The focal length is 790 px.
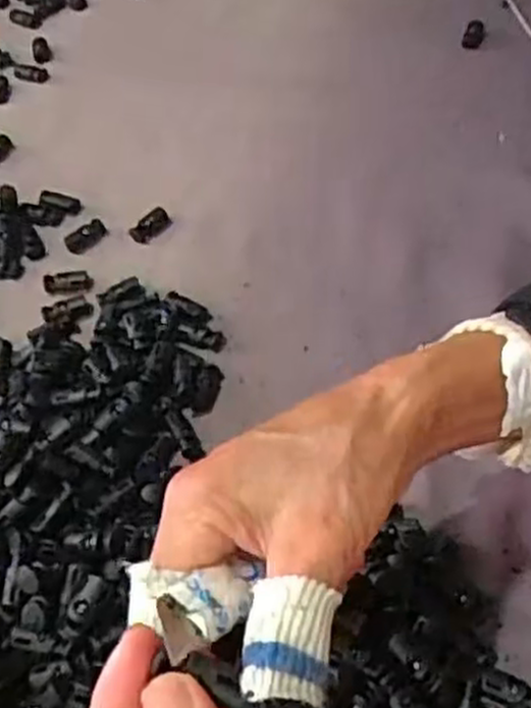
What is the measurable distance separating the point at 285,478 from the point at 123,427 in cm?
19.0

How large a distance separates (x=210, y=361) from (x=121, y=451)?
81mm

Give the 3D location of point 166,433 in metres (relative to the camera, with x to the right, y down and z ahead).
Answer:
(-0.053, 0.042, 0.431)

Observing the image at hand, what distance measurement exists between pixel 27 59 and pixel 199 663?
576 mm

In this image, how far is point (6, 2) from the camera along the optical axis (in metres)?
0.726

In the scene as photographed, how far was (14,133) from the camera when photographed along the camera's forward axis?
605 millimetres

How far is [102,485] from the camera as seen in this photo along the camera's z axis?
39.6cm

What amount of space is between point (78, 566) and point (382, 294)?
0.248 metres

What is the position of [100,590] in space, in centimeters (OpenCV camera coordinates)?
(-7.1, 10.2, 35.0)

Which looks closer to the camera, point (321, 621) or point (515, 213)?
point (321, 621)

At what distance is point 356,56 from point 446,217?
162 millimetres

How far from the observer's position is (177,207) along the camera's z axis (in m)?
0.537

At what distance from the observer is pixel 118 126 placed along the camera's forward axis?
23.79 inches

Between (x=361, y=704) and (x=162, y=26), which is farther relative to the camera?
(x=162, y=26)

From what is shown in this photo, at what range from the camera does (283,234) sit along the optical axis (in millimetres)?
522

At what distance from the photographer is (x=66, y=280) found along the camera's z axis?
1.661ft

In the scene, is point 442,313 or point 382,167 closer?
point 442,313

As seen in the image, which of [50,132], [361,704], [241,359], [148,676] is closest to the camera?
[148,676]

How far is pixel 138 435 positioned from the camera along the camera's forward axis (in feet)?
1.386

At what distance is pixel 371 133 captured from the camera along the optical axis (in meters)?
0.569

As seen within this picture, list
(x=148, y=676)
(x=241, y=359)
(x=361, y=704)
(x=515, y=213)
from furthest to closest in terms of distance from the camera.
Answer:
1. (x=515, y=213)
2. (x=241, y=359)
3. (x=361, y=704)
4. (x=148, y=676)

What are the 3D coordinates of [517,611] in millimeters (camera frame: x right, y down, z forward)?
(118, 121, 371)

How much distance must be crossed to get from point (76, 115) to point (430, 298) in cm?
31.2
